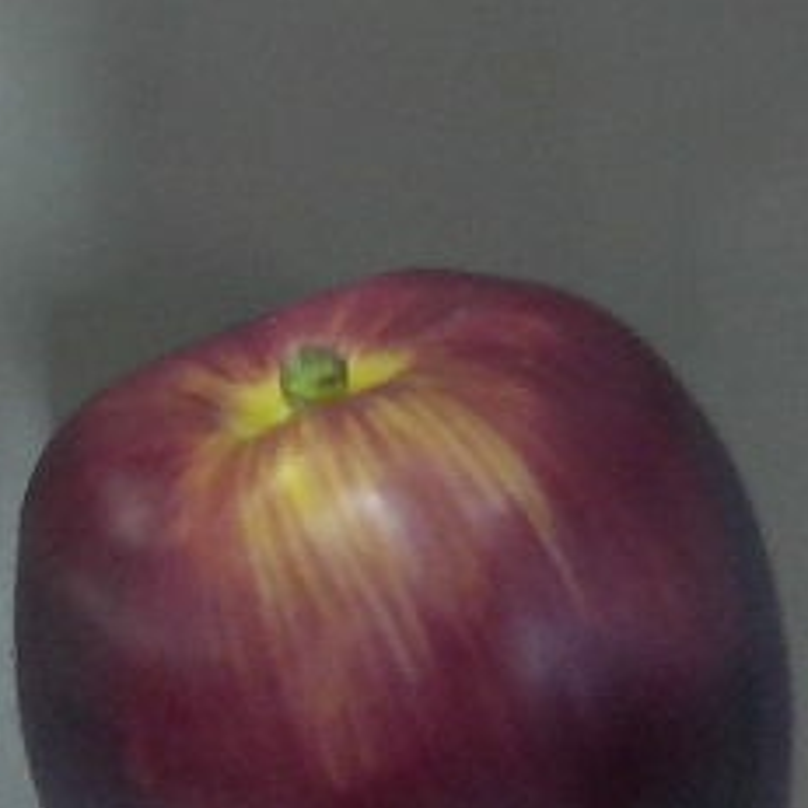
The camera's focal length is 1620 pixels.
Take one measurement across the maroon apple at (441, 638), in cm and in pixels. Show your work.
Physical span ≈ 8.5 cm
Edges: (19, 638), (781, 638)
Apparent span = 781 - 19 = 762 px
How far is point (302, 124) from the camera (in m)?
0.20
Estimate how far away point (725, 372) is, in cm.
20.2
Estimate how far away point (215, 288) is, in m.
0.20
